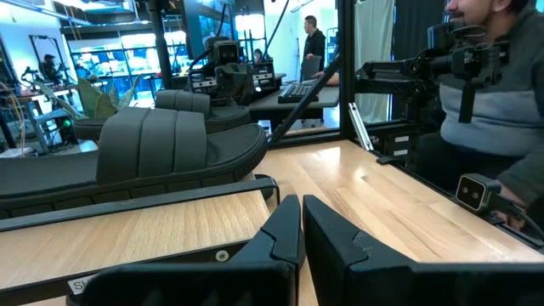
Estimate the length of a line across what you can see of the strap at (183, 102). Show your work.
Physical span ≈ 7.8 cm
Edge pixels: (157, 97), (209, 107)
Span in the image = √((209 - 157)² + (107 - 97)²) = 53 px
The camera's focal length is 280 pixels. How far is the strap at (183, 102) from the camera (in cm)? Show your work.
Depth = focal length × physical span / span in the image = 280 × 7.8 / 53 = 41.2 cm
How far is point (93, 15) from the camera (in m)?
4.123
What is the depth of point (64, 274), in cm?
12.0
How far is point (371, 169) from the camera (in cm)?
58.4
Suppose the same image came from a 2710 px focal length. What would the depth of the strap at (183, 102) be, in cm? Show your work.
Depth = focal length × physical span / span in the image = 2710 × 7.8 / 53 = 398.8 cm
